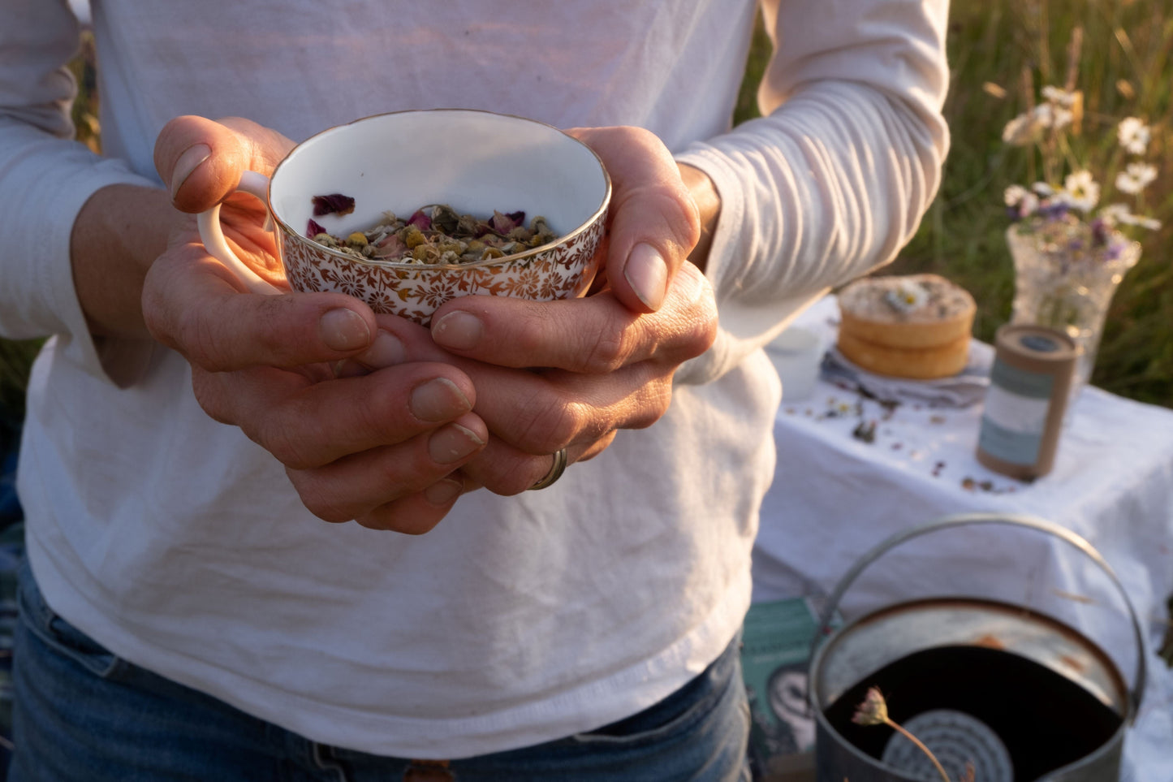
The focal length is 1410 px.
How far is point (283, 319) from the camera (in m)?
0.44
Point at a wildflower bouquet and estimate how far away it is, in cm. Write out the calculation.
Pixel: (1072, 213)
Edge pixels: (1075, 392), (1080, 33)
Size in the image = √((1080 − 1075)² + (392 − 33)²) = 359 px
Actual size ≈ 26.3 cm
Depth = focal length × actual size ÷ size in the image = 1410 × 26.3 ÷ 359 = 103.3 cm
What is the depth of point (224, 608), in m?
0.57
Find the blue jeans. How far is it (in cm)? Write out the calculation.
Pixel: (237, 745)
Edge pixels: (20, 710), (741, 752)
Size in the image = √((741 − 20)² + (752 − 710)²) = 722 px
Actual size ≈ 30.0 cm
Depth = focal length × actual size ÷ size in the image = 1410 × 30.0 ÷ 722 = 58.6 cm
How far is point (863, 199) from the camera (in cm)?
57.8
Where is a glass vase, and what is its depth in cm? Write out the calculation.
Pixel: (1067, 286)
Edge pixels: (1054, 234), (1086, 382)
Size in the image = √((1086 − 1054)² + (382 − 234)²) = 151 px
Actual size ≈ 10.9 cm
Depth = focal length × actual size ÷ size in the image = 1410 × 10.9 ÷ 151 = 101.8 cm
